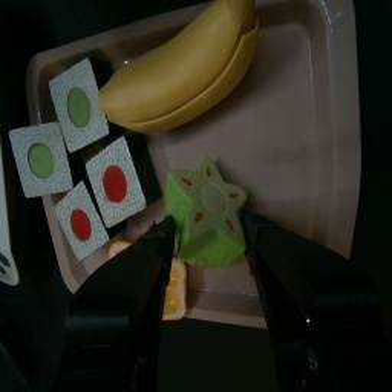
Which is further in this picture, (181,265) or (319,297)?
(181,265)

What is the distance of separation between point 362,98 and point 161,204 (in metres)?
0.125

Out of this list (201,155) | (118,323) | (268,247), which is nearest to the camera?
(118,323)

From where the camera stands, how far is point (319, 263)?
8.2 cm

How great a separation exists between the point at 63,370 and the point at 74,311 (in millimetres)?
12

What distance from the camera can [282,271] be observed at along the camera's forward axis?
9.2 centimetres

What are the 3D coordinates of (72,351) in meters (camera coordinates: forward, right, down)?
(0.070, -0.036, 0.034)

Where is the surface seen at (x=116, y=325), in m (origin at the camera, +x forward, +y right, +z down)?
(0.070, -0.023, 0.028)

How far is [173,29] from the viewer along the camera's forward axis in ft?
0.437

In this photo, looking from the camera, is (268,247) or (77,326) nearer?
(77,326)

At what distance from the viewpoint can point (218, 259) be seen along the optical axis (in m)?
0.131

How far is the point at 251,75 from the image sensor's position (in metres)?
0.134

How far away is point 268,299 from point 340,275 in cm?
4.2

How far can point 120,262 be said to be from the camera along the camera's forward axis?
92 mm

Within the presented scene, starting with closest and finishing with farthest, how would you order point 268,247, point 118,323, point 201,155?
point 118,323, point 268,247, point 201,155

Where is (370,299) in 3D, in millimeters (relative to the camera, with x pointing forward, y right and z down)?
(70, 52, 23)

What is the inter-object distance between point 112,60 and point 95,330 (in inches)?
5.15

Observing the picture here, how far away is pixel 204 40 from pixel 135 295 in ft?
0.291

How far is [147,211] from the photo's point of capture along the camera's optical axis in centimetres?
17.4

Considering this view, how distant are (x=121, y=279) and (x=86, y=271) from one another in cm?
14.2

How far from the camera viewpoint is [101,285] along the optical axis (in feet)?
0.260

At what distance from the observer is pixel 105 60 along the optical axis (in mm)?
154

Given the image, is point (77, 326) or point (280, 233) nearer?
point (77, 326)
